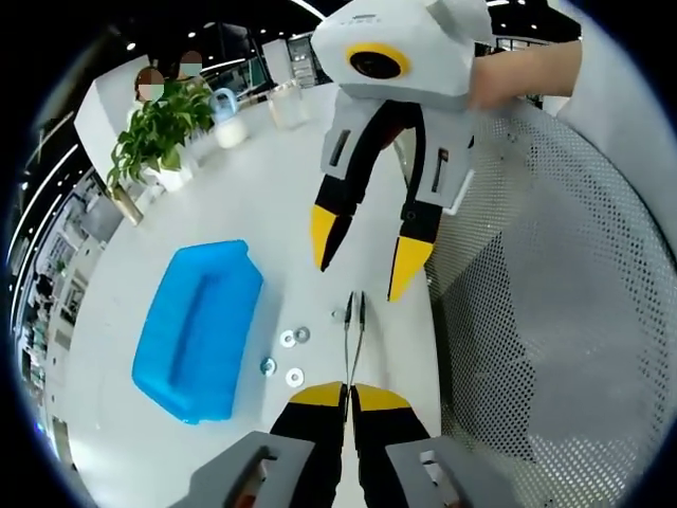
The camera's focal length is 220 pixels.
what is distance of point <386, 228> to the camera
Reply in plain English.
Approximately 9.5 inches.

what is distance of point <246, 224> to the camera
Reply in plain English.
Approximately 11.5 inches.

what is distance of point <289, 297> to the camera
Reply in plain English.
Approximately 8.4 inches.

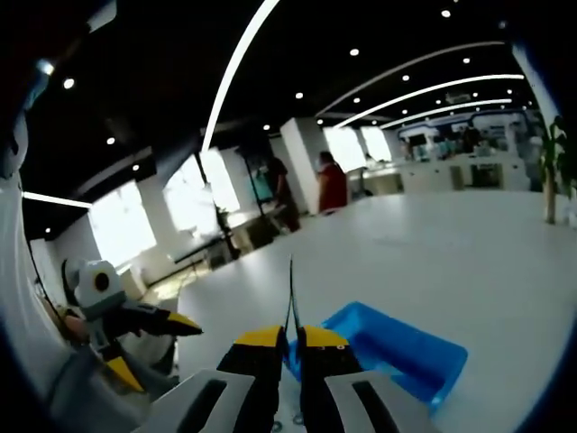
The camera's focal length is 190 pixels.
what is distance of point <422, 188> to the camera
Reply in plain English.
Approximately 81.3 inches.

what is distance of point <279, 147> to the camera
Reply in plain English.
Approximately 184.4 inches.

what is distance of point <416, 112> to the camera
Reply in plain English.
Approximately 152.4 inches.

